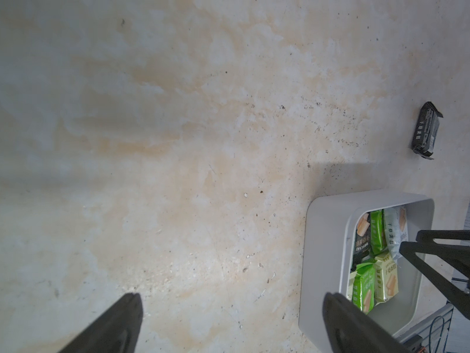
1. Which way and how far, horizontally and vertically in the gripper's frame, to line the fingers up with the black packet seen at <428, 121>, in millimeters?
Move the gripper 334 mm to the right and 24 mm up.
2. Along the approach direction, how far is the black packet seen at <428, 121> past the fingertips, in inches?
10.3 in forward.
